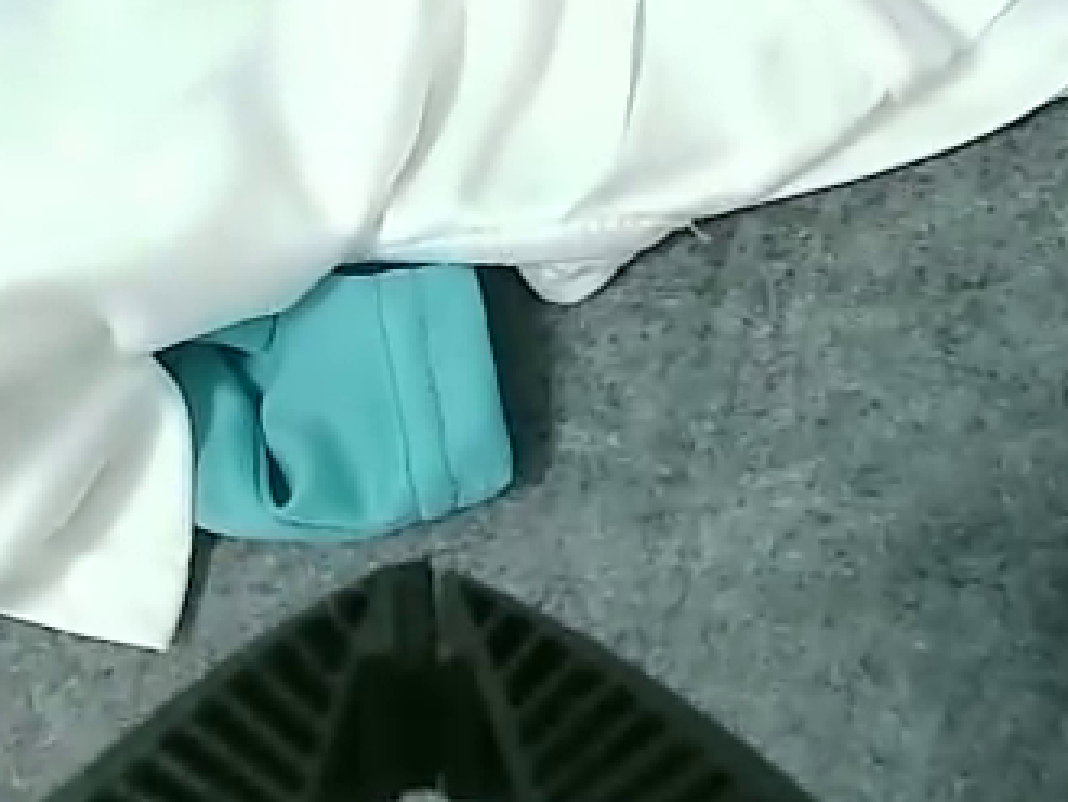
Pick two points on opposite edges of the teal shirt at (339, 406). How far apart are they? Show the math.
True size ≈ 4.4 cm
Edges: (314, 291), (368, 538)
Size in pixels = √((368 − 314)² + (538 − 291)²) = 253 px
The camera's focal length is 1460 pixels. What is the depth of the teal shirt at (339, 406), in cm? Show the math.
Distance = focal length × true size / size in pixels = 1460 × 4.4 / 253 = 25.4 cm
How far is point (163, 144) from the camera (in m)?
0.243
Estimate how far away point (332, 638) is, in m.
0.121
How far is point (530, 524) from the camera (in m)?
0.256
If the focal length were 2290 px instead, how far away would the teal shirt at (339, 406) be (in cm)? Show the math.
Distance = focal length × true size / size in pixels = 2290 × 4.4 / 253 = 39.8 cm
